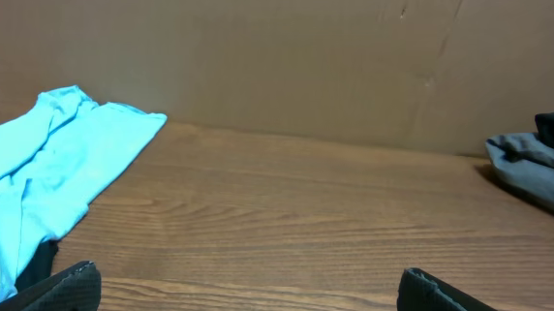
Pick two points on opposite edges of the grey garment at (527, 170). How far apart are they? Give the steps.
Real span ≈ 8.7 cm
Edges: (516, 188), (544, 144)
Apparent span = sqrt((544 - 516)^2 + (188 - 144)^2) = 52 px
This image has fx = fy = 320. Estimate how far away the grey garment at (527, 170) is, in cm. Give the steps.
Depth = focal length * real span / apparent span = 320 * 8.7 / 52 = 53.5 cm
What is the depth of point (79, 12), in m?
0.504
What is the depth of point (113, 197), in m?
0.387
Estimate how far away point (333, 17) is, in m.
0.529
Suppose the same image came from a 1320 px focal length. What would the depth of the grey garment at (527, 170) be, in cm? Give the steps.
Depth = focal length * real span / apparent span = 1320 * 8.7 / 52 = 220.8 cm
